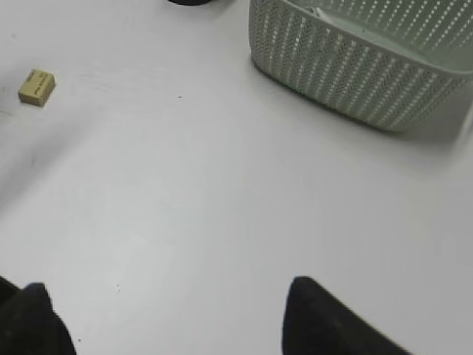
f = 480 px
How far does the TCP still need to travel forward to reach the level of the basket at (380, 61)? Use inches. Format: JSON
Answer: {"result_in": 11.5}
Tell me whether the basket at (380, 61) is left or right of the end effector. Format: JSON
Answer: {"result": "right"}
